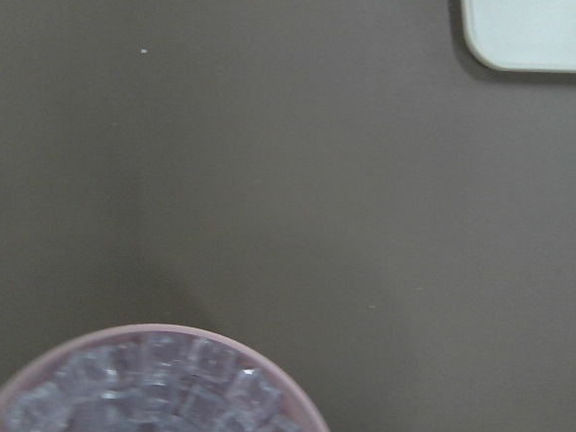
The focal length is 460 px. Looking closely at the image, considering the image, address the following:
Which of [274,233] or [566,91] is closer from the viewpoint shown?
[274,233]

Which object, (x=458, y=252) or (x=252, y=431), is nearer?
(x=252, y=431)

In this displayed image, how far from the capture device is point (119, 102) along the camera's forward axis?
1.117 ft

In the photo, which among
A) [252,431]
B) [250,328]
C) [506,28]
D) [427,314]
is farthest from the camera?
[506,28]

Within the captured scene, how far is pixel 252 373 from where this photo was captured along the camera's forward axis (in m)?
0.279

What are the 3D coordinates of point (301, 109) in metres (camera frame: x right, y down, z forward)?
(0.011, -0.084, 0.362)

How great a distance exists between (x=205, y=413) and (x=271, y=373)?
4.6 cm

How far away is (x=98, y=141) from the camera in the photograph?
1.100ft

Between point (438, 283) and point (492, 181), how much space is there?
0.324 feet

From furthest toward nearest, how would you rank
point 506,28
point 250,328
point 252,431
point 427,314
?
point 506,28
point 427,314
point 250,328
point 252,431

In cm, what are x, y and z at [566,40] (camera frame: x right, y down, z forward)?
(25.1, -15.8, 40.9)

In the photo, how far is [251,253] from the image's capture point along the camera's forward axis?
1.132ft

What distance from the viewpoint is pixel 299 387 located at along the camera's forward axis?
13.42 inches

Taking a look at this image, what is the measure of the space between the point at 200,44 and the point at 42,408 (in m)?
0.268

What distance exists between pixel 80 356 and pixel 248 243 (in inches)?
5.35

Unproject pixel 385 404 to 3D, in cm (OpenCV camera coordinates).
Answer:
(7.5, 14.5, 35.0)

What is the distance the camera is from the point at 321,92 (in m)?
0.366

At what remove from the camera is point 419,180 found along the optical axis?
373 mm

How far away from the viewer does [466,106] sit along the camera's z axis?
38.7cm

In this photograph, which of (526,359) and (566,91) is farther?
(566,91)

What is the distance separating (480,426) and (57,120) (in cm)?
39.7

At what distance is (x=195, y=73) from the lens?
1.154 feet

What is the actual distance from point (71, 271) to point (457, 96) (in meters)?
0.332
